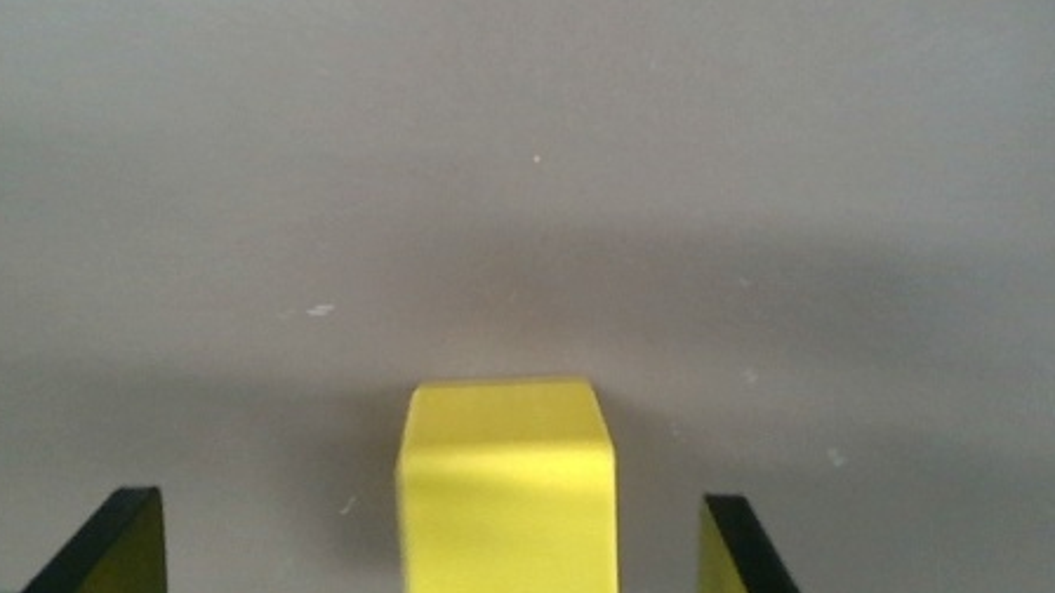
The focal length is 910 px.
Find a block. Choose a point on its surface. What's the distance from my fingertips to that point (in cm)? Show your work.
Where the fingertips would meet: at (440, 516), depth ≈ 16.4 cm
Block: at (507, 462), depth ≈ 21.0 cm
Ahead = object depth - fingertip depth = 21.0 - 16.4 = 4.6 cm
Right of the fingertips ≈ 1.2 cm
Down from the fingertips ≈ 0.4 cm
Total distance = sqrt(ahead^2 + right^2 + down^2) = sqrt(4.6^2 + 1.2^2 + 0.4^2) = 4.8 cm
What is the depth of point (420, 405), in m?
0.245
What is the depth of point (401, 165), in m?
0.251
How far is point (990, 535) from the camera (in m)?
0.269
